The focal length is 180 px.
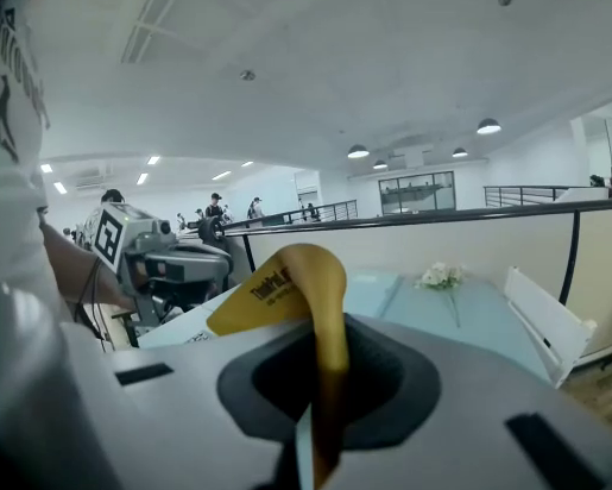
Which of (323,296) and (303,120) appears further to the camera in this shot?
(303,120)

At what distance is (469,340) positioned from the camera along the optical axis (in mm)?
318

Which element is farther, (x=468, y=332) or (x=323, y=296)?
(x=468, y=332)

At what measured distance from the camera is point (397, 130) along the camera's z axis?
4.136m

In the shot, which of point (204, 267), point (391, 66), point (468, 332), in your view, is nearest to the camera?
point (204, 267)

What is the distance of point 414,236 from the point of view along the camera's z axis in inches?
25.99

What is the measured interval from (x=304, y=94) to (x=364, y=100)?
1331mm

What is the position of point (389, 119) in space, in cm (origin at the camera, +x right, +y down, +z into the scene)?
(210.3, -326.9, 365.7)

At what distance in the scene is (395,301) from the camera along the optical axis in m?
0.582

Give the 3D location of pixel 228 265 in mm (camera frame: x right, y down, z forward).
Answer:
(-103, 29, 235)

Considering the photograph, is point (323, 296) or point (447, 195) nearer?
point (323, 296)

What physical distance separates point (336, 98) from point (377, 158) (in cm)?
329.2

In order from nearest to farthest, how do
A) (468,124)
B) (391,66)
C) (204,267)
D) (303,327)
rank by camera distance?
(303,327), (204,267), (391,66), (468,124)

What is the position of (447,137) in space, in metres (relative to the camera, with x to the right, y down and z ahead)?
(4.643, -3.537, 4.166)

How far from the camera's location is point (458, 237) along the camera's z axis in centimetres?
55.8

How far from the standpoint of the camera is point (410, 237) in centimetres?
67.1

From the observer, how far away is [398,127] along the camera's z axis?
3.989 m

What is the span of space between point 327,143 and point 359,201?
9.460ft

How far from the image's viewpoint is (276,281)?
0.442ft

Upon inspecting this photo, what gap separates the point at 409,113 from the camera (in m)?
3.331

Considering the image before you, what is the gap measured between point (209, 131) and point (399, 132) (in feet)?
16.336

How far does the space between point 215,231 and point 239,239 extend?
0.175 meters

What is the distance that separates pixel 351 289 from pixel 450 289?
15.05 inches
